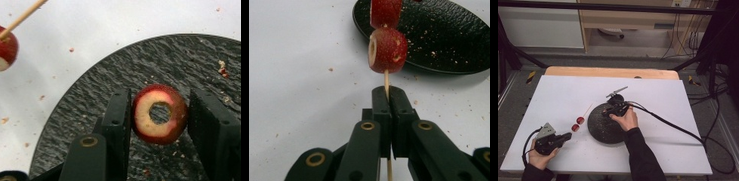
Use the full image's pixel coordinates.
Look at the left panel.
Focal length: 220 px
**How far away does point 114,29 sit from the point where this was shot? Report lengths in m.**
Around 0.213 metres.

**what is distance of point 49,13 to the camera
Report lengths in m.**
Around 0.248 metres.

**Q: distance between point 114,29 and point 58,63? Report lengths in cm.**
Around 6.5 centimetres.

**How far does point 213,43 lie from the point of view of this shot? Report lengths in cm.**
Around 15.2 centimetres.

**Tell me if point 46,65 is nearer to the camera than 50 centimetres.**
Yes.

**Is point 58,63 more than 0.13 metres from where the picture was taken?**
Yes.

